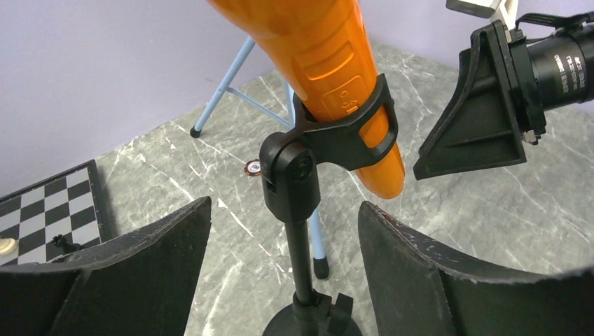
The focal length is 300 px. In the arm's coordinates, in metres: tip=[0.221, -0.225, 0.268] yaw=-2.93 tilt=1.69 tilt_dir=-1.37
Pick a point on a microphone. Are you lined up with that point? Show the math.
Microphone: at (322, 56)
Where the gripper would land if lowered straight down: (284, 205)
Gap right in the picture ≈ 0.022 m
Gap up in the picture ≈ 0.000 m
Picture right, in the arm's axes = (cos(yaw), sin(yaw)) = (cos(-2.93), sin(-2.93)) = (-0.978, -0.210)
Picture up, in the arm's axes = (-sin(yaw), cos(yaw)) = (0.210, -0.978)
Move = gap right · picture right + gap up · picture up = 0.022 · (-0.978, -0.210) + 0.000 · (0.210, -0.978) = (-0.022, -0.005) m
New position = tip + move = (0.221, -0.225) + (-0.022, -0.005) = (0.199, -0.230) m
Distance to move = √((-0.022)² + (-0.005)²) = 0.023 m
Lined up (within 0.02 m)? 0.023 ≥ 0.02, so no
